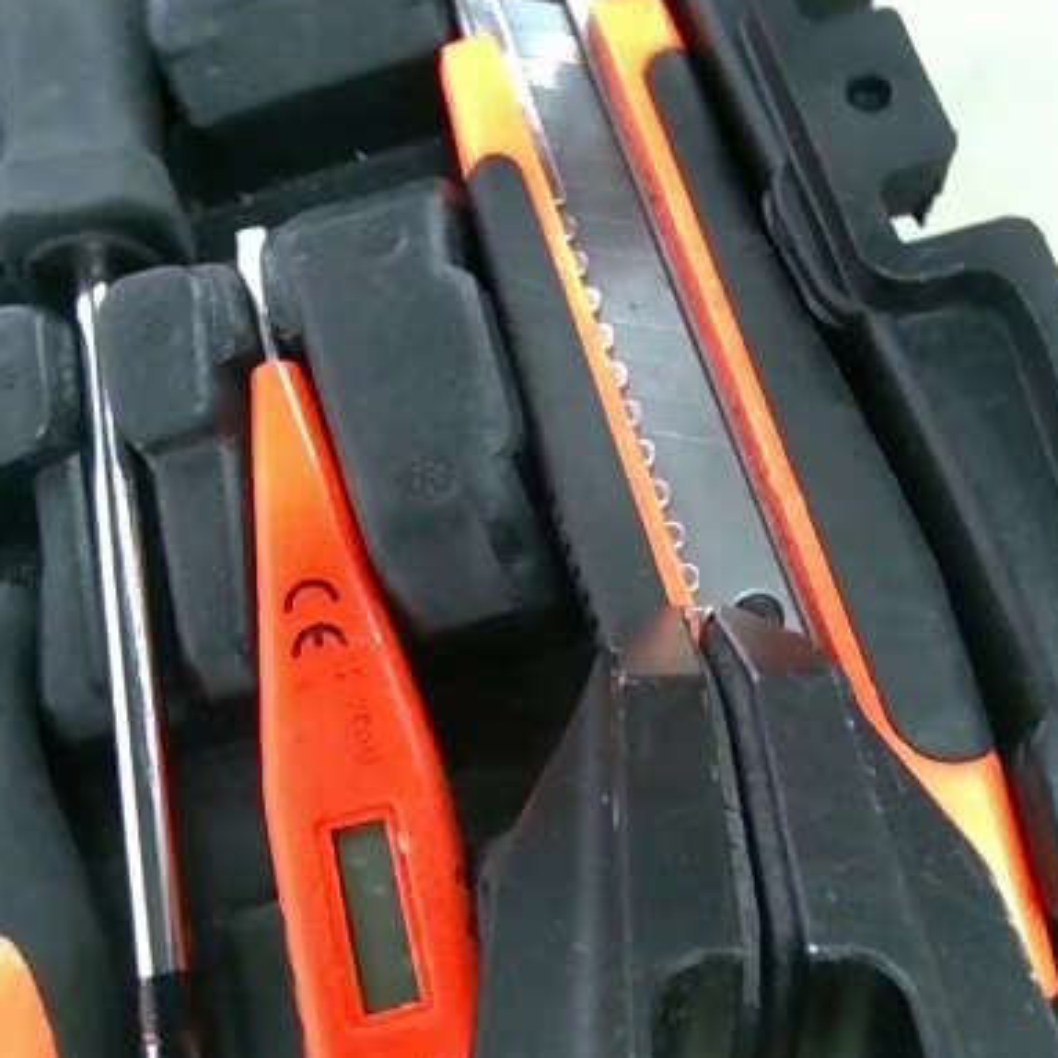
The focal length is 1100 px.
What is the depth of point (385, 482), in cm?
11.3
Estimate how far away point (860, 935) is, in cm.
6.1
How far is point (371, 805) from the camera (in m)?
0.104
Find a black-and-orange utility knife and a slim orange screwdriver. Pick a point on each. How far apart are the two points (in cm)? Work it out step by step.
Black-and-orange utility knife: at (667, 396), depth ≈ 11.6 cm
Slim orange screwdriver: at (349, 835), depth ≈ 10.4 cm
Gap across the image ≈ 5.4 cm
Depth gap = 11.6 - 10.4 = 1.2 cm
Distance = √(gap across the image² + depth gap²) = √(5.4² + 1.2²) = 5.5 cm
